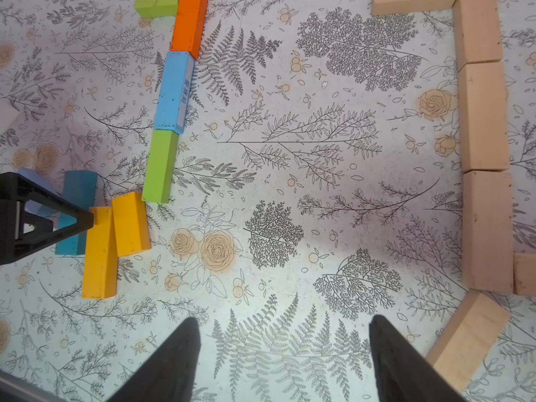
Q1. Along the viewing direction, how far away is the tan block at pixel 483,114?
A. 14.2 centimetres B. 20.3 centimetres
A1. B

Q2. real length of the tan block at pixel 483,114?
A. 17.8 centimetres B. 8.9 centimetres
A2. B

